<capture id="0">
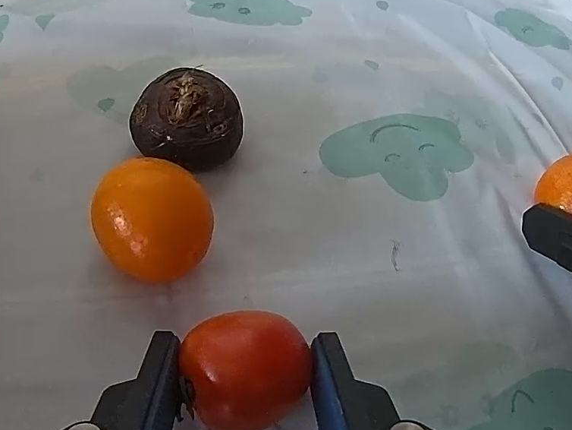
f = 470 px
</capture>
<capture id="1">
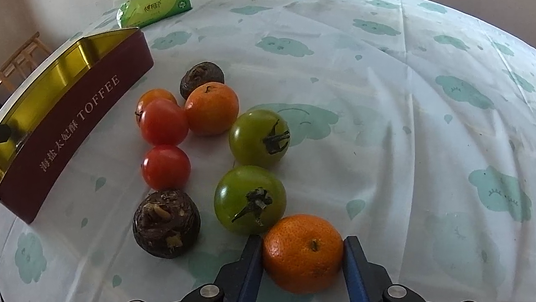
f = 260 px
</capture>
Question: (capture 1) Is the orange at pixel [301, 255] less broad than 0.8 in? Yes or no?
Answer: No

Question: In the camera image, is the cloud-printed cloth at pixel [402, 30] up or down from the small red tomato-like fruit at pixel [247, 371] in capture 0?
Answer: Up

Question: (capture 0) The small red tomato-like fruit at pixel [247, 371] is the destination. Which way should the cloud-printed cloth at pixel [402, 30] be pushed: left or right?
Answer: Left

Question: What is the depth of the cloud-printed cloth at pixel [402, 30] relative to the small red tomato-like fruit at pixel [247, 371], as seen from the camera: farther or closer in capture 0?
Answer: Farther

